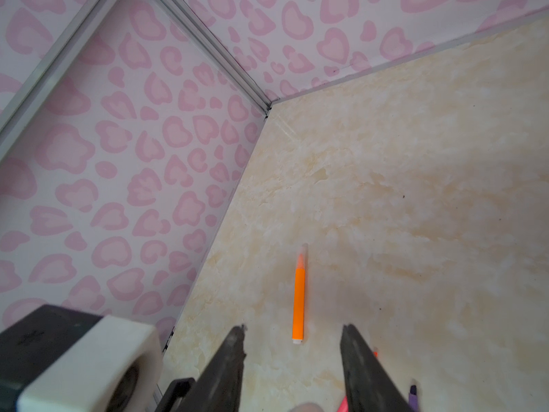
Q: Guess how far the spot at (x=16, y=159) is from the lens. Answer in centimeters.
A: Somewhere near 44.0 centimeters.
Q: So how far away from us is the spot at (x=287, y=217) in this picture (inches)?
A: The camera is 17.7 inches from the spot at (x=287, y=217).
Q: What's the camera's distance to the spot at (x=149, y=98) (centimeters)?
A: 55.8 centimeters or so.
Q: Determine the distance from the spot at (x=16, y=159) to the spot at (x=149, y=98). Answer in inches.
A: Around 10.1 inches.
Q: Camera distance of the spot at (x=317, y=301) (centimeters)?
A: It's about 33.4 centimeters away.
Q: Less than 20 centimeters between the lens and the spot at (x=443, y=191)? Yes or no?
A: No.
